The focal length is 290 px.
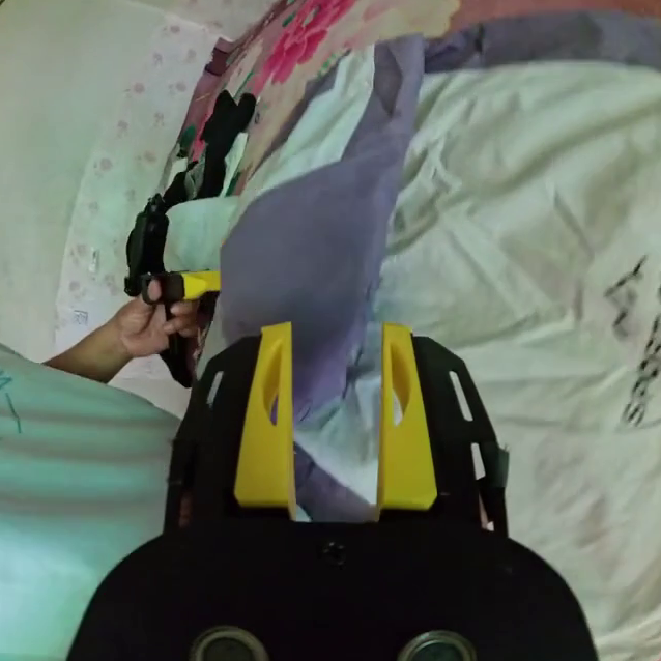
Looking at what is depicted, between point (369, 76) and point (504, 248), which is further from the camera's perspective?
point (369, 76)

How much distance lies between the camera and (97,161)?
123.3 centimetres

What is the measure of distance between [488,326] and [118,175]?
2.019 meters

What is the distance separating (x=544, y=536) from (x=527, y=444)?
0.228ft

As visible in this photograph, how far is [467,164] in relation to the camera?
0.209 meters

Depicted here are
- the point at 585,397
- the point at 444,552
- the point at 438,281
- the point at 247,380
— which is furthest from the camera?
the point at 438,281

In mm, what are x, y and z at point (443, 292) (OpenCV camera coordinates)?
(89, -30, 219)

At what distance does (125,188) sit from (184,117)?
572 millimetres

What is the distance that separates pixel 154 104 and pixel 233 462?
7.034ft

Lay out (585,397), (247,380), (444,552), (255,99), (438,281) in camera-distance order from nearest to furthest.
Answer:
(444,552)
(247,380)
(585,397)
(438,281)
(255,99)

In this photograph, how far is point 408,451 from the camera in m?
0.070

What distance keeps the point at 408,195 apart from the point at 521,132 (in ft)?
0.385

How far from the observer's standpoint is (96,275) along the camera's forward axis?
4.765 ft

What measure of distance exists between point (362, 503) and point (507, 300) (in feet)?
0.761

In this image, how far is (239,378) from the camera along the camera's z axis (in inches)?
3.57

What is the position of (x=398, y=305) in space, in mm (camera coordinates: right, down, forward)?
(59, -22, 251)

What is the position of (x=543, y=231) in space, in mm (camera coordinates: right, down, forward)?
(145, -68, 163)

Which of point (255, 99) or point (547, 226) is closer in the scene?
point (547, 226)

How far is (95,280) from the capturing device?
1.457 metres

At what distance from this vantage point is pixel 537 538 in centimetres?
14.1

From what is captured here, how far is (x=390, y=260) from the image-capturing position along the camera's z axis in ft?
0.854

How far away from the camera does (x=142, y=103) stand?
1238 mm

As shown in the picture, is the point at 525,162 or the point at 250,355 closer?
the point at 250,355
